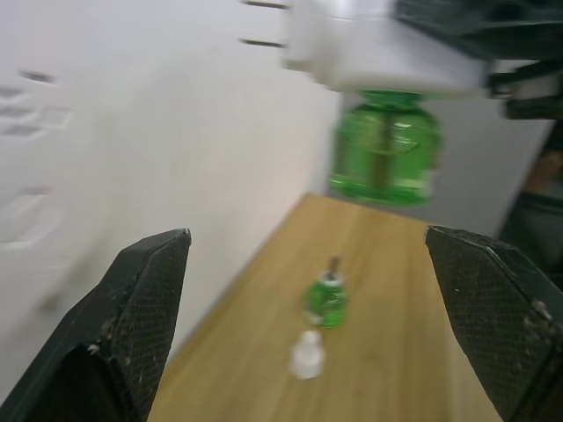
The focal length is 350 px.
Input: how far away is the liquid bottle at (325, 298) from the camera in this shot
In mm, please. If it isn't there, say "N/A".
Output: 335
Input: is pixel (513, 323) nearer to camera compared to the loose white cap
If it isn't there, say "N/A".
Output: Yes.
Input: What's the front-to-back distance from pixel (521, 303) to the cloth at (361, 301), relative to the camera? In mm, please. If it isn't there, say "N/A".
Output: N/A
